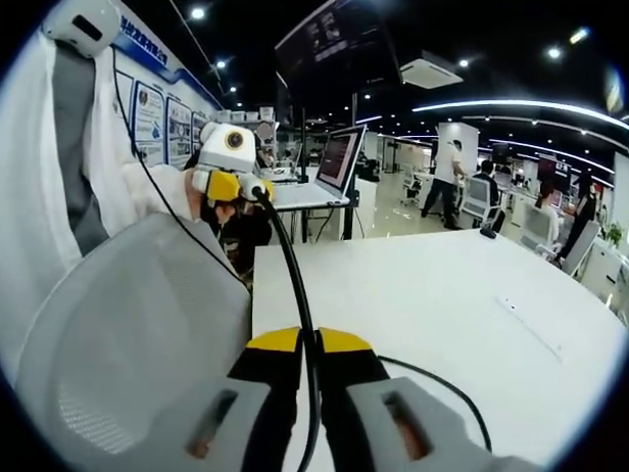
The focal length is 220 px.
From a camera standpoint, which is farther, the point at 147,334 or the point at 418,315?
the point at 418,315

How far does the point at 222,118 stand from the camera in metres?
3.819

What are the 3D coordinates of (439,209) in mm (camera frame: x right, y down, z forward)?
(2302, -469, 3457)

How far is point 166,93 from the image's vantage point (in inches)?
65.91

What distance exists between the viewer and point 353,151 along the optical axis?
62.0cm

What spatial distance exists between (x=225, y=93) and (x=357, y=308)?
16.388 feet

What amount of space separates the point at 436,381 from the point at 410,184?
4.416 meters

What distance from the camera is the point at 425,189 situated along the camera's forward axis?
3531mm

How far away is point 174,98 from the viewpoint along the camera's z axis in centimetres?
189.1

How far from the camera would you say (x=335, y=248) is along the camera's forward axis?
0.676 m

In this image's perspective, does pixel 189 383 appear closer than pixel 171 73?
Yes

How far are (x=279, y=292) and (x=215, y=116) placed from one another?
4.738 metres

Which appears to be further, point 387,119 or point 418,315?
point 387,119

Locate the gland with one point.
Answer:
[253, 189]

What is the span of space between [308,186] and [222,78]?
13.132 ft

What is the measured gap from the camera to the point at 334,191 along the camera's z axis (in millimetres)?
703

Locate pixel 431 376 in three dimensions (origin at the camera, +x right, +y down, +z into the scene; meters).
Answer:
(0.182, 0.219, 0.244)

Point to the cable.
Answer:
(293, 274)

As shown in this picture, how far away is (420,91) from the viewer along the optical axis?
11.455ft
